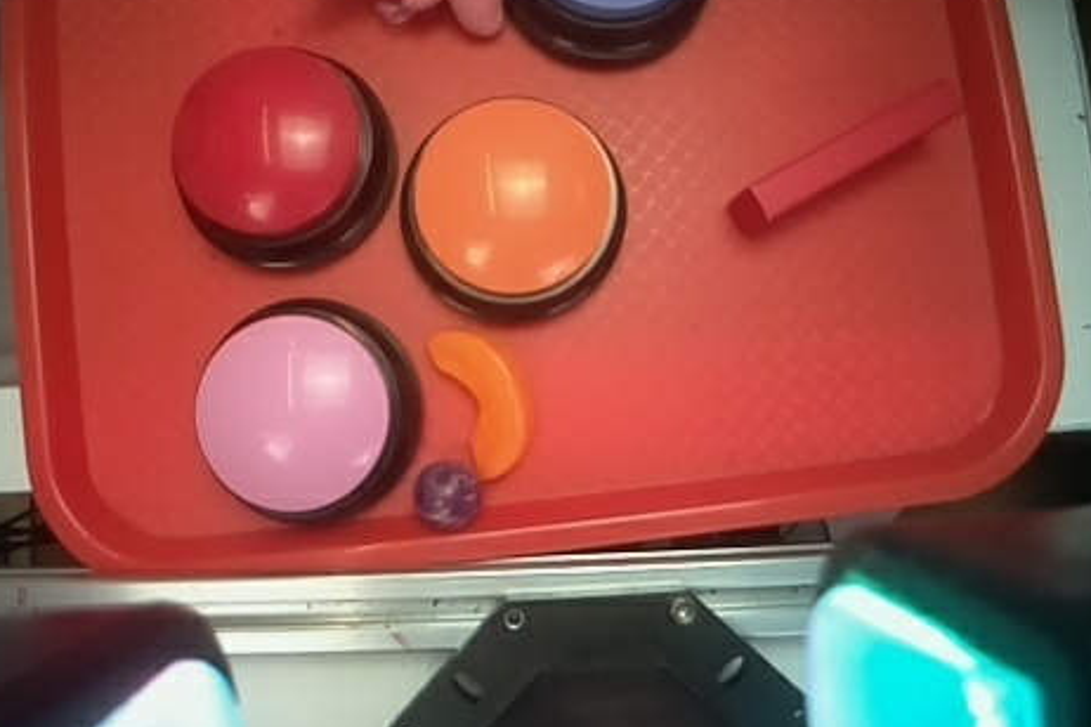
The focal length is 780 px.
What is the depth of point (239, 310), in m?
0.31
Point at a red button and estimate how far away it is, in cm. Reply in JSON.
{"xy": [277, 147], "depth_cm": 28.3}
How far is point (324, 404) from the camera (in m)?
0.28
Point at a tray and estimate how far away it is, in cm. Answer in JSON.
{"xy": [879, 385], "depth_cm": 31.3}
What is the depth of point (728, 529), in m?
0.30
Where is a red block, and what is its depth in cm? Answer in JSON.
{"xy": [848, 159], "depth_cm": 29.1}
